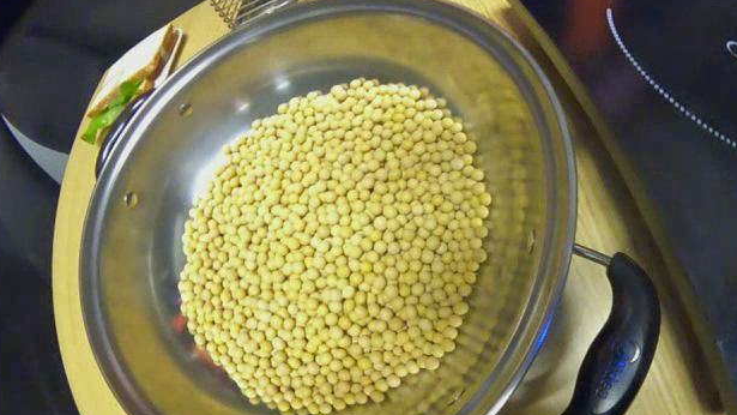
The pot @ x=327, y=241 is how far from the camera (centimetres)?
19.2
